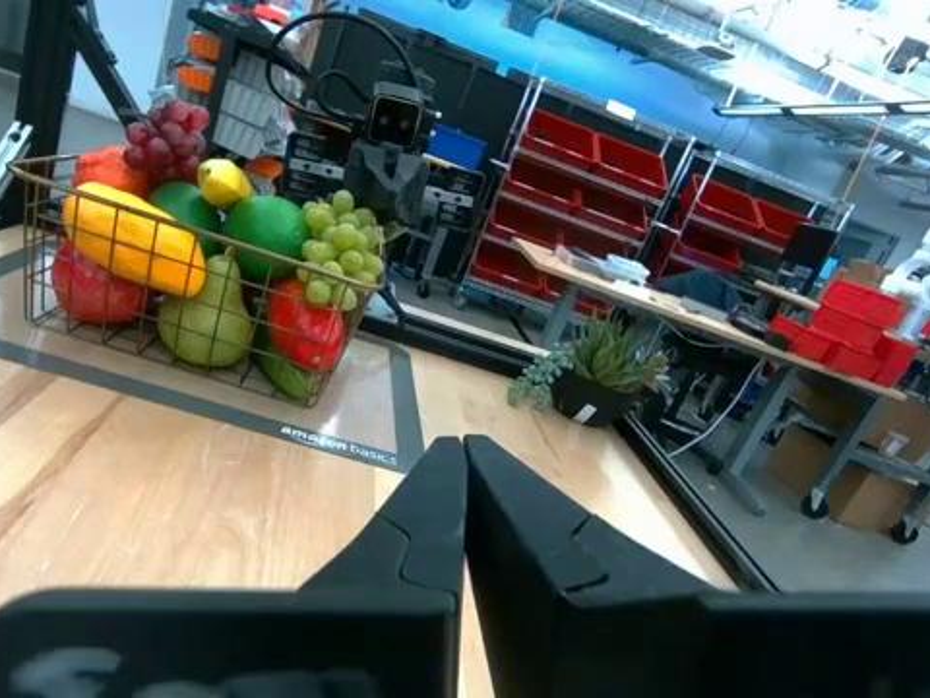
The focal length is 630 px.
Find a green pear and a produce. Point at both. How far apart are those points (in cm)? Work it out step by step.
Green pear: pixel (204, 320), depth ≈ 49.0 cm
Produce: pixel (95, 222), depth ≈ 44.9 cm
Offset in the image plane ≈ 9.6 cm
Depth offset = 49.0 − 44.9 = 4.1 cm
Straight-line distance = √(offset in the image plane² + depth offset²) = √(9.6² + 4.1²) = 10.4 cm
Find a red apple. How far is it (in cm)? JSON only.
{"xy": [99, 299], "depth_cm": 48.8}
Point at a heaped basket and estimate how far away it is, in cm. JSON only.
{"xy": [268, 348], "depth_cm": 53.1}
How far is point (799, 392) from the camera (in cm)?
324.8
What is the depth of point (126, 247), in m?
0.455
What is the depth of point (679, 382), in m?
3.449
